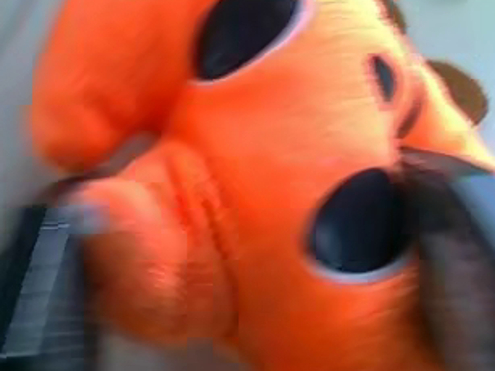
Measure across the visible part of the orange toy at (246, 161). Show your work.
Physical size ≈ 7.2 cm
Edge pixels: (61, 8), (418, 304)
Size in pixels = sqrt((418 - 61)^2 + (304 - 8)^2) = 464 px
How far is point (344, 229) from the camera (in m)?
0.083
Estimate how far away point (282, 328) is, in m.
0.084
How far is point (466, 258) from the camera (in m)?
0.076
